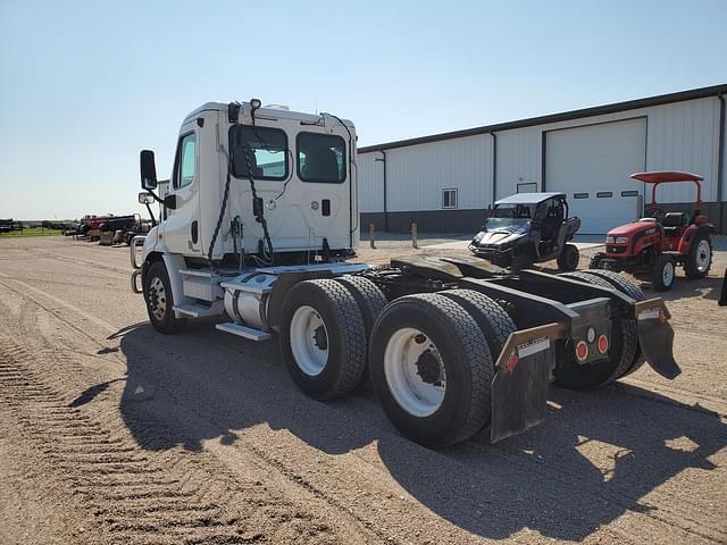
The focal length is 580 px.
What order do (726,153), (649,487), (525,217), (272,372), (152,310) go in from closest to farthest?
(649,487) < (272,372) < (152,310) < (525,217) < (726,153)

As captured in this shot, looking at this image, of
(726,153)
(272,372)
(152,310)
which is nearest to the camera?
(272,372)

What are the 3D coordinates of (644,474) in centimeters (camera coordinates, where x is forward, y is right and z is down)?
(362, 175, 125)

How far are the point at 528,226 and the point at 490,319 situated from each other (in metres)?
10.3

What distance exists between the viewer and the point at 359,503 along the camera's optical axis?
10.8 ft

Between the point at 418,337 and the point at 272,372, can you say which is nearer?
the point at 418,337

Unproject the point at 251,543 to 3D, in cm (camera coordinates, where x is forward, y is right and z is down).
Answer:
(292, -56, 136)

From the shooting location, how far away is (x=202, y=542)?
9.66 ft

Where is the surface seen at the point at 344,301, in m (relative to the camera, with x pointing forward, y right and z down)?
(4.99, -0.16, 0.25)

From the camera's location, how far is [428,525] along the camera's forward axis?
10.0ft

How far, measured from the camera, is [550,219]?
560 inches

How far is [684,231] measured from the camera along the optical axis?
12.1 metres

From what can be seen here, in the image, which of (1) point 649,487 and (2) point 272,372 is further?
(2) point 272,372

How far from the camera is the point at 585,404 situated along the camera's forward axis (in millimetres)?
4906

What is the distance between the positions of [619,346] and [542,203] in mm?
9746

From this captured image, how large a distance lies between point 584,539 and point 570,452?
1122 millimetres

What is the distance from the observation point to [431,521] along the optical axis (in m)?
3.09

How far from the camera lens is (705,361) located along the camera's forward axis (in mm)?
6121

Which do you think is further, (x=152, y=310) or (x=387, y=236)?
(x=387, y=236)

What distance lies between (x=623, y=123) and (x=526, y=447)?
883 inches

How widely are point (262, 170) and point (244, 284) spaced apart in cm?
165

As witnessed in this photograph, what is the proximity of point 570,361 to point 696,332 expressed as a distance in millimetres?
3623

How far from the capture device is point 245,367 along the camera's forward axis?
20.7ft
